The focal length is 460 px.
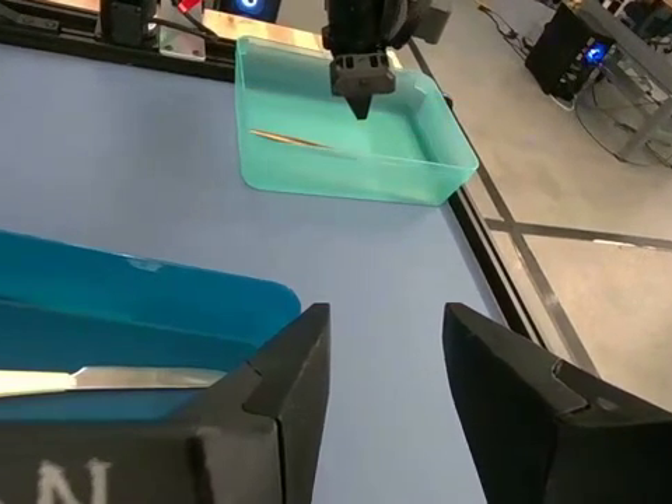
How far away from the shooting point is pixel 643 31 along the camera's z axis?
2.888 meters

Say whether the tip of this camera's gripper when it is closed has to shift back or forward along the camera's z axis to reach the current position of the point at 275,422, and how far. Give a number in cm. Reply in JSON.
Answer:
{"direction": "back", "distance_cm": 5.1}

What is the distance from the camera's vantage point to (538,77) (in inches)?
127.75

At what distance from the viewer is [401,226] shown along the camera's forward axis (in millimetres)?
492

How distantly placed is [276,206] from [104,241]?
156mm

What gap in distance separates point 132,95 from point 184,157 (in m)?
0.106

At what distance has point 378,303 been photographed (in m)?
0.414

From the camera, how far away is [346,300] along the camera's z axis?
405mm

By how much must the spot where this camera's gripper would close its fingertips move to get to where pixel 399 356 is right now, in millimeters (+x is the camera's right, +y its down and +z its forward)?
(39, 71, 276)

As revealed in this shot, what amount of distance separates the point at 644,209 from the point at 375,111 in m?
2.579

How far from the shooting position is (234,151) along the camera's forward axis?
0.486 meters

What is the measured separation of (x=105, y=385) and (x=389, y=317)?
0.745ft

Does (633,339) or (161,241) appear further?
(633,339)

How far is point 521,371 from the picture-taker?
0.071m

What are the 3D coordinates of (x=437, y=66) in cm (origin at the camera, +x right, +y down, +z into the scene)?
(66.3, -120.9, 292.5)

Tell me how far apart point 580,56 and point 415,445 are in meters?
3.396

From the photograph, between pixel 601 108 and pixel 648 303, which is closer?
pixel 648 303

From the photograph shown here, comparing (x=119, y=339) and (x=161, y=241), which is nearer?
(x=119, y=339)

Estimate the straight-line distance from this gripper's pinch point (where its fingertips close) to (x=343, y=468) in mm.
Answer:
244

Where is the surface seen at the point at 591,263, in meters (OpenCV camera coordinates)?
(1.183, 0.055, 2.052)

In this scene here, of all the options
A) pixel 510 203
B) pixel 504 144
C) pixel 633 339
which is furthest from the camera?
pixel 504 144

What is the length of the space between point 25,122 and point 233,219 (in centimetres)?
20.8

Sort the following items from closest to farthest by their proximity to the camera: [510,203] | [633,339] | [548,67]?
[633,339], [510,203], [548,67]

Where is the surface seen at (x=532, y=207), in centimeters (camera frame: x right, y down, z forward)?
(97.0, -21.8, 220.0)

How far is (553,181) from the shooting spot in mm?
2431

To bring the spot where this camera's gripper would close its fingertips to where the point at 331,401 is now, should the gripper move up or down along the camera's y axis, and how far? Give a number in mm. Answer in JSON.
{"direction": "down", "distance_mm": 94}

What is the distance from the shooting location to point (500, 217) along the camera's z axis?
2070mm
